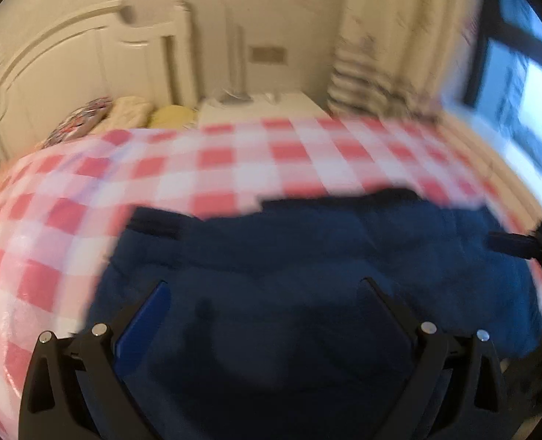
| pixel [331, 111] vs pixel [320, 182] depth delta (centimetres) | 54.9 |
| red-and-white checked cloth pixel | [227, 159] |
